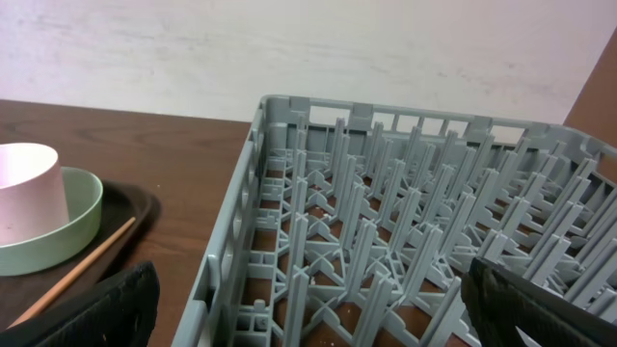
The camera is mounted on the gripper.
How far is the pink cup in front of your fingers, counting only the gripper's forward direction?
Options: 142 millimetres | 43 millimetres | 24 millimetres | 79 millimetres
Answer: 142 millimetres
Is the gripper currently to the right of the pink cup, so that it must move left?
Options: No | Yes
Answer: Yes
